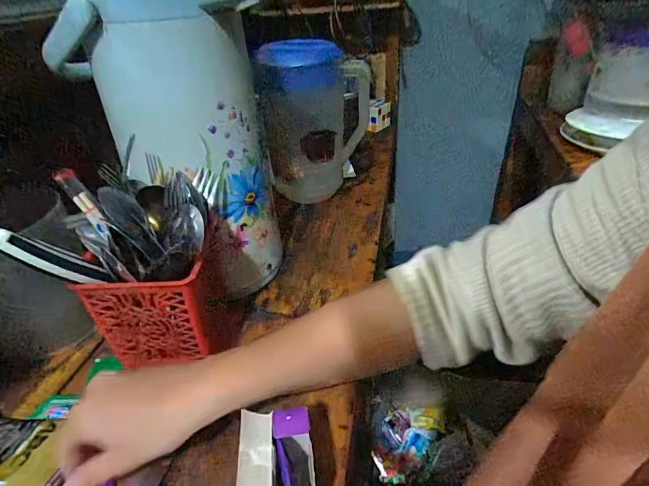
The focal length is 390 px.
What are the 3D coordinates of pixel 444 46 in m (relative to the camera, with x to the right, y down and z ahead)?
(0.299, -0.490, 0.966)

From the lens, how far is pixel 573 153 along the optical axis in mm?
733

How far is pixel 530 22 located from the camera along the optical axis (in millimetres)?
916

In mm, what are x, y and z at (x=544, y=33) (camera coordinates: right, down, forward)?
(539, -513, 952)

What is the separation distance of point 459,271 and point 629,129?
544mm

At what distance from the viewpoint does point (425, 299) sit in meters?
0.310

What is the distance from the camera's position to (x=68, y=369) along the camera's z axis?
401 mm

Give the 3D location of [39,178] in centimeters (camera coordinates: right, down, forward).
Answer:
(-32.8, -7.5, 44.7)

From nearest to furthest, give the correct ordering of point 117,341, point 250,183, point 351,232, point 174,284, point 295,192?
point 174,284 → point 117,341 → point 250,183 → point 351,232 → point 295,192

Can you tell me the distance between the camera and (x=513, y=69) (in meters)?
0.998

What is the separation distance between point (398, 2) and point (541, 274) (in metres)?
0.764

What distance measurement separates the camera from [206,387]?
10.95 inches

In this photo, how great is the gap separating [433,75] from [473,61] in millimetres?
102

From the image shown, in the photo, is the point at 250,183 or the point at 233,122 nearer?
the point at 233,122

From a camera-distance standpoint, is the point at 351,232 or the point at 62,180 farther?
the point at 351,232

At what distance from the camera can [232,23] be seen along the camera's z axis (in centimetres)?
35.4

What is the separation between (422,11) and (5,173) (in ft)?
2.815

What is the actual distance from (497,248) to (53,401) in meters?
0.419

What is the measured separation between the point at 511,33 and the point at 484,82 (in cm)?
13.0

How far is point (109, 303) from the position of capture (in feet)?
1.027

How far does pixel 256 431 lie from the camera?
248 mm

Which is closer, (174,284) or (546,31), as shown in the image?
(174,284)

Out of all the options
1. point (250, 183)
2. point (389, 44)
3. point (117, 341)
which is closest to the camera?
point (117, 341)
